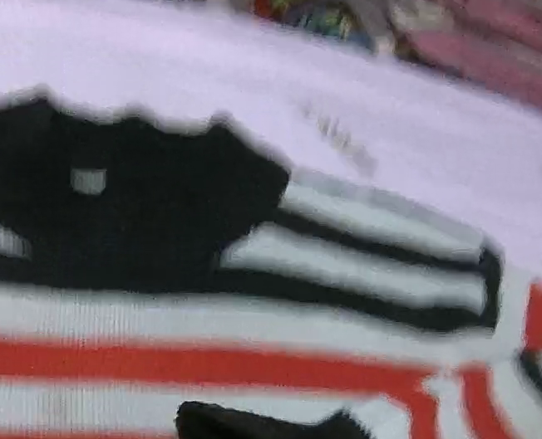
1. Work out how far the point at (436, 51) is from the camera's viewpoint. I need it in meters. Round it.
The point at (436, 51) is at a depth of 0.91 m.
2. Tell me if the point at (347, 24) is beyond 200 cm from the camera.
No.
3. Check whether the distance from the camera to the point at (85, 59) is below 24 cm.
No.
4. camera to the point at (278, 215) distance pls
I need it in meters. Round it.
The point at (278, 215) appears at a camera distance of 0.28 m.
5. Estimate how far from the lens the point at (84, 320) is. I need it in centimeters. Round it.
Along the camera's viewing axis, the point at (84, 320) is 20 cm out.
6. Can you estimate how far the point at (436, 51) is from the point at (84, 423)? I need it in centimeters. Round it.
Measured in 3D, the distance from the point at (84, 423) to the point at (436, 51) is 86 cm.
